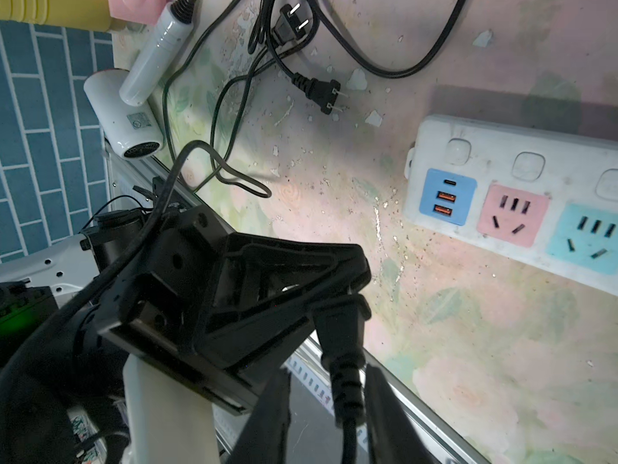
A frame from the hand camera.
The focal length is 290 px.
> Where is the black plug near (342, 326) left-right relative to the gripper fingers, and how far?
right by 0.9 centimetres
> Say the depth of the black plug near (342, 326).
11.6 centimetres
